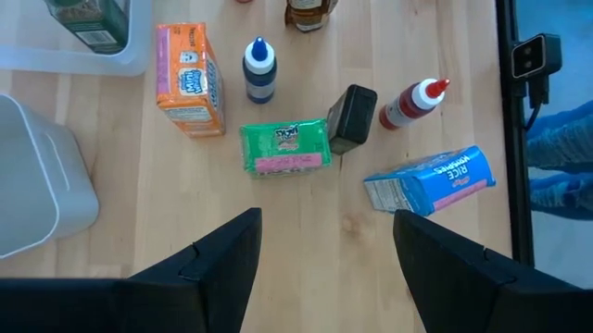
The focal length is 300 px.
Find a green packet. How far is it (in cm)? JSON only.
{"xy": [284, 146], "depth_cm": 24.0}
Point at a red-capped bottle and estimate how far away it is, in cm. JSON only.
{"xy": [421, 97], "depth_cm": 29.5}
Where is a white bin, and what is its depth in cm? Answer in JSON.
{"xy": [58, 200], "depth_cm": 26.0}
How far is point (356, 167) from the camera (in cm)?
37.7
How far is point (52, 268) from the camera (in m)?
0.32
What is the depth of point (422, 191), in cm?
25.1
